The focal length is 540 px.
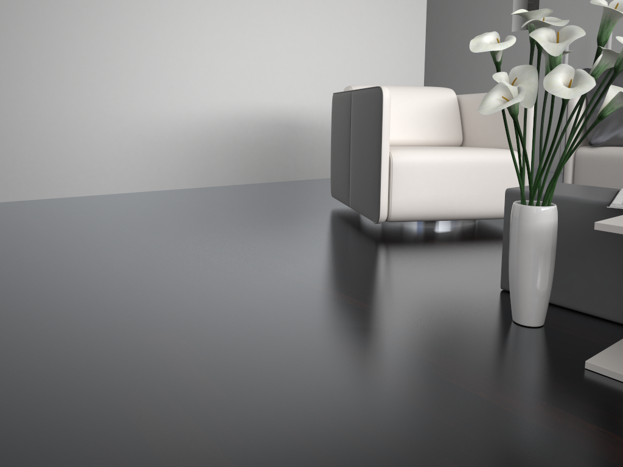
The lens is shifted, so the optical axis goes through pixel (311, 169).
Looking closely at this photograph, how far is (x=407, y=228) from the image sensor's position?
253 centimetres

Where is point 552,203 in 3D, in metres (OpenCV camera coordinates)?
(0.61, 0.09, 1.36)

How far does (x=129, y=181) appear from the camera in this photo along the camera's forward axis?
11.7 feet

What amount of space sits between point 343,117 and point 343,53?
1.81m

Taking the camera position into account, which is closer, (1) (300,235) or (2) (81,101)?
(1) (300,235)

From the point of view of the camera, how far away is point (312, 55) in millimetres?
4347

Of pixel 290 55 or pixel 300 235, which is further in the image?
pixel 290 55

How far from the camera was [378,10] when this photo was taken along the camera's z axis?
4.73m

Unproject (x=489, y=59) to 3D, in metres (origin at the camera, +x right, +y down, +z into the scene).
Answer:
(2.05, -1.27, 6.18)

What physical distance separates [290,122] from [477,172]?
210 cm

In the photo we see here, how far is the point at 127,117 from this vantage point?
11.5 ft

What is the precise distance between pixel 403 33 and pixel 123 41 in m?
2.57

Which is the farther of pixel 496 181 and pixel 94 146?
pixel 94 146

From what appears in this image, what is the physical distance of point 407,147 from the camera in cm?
257

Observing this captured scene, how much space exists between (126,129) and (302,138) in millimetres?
1415

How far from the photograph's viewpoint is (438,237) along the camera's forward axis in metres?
2.36

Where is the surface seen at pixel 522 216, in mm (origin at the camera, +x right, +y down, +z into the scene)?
(523, 117, 1330)

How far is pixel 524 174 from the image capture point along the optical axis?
1.36 m

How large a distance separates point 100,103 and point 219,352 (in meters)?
2.62

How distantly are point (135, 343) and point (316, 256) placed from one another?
885 mm

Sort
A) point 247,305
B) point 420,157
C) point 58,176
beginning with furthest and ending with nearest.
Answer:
point 58,176 > point 420,157 > point 247,305

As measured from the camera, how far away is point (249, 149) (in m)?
4.07

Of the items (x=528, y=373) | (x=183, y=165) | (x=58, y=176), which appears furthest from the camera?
(x=183, y=165)
